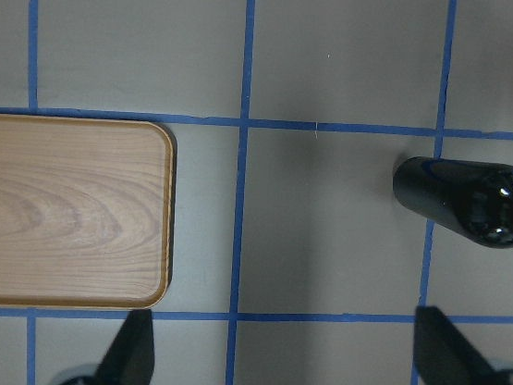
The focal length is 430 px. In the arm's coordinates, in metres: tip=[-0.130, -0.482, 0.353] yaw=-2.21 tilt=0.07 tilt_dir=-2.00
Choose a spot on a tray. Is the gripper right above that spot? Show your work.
Tray: at (61, 202)
Spot straight below the gripper: (236, 185)
Gap right in the image: about -0.206 m
Gap up in the image: about -0.016 m
Image right, in the arm's axes = (cos(yaw), sin(yaw)) = (cos(-2.21), sin(-2.21)) = (-0.597, -0.803)
Image up, in the arm's axes = (-sin(yaw), cos(yaw)) = (0.803, -0.597)
Move = gap right * image right + gap up * image up = -0.206 * (-0.597, -0.803) + (-0.016) * (0.803, -0.597) = (0.110, 0.175) m
Goal = tip + move = (-0.130, -0.482) + (0.110, 0.175) = (-0.020, -0.307) m
Length of the move = sqrt(0.110^2 + 0.175^2) = 0.207 m
Lined up (within 0.02 m)? 0.207 >= 0.02, so no
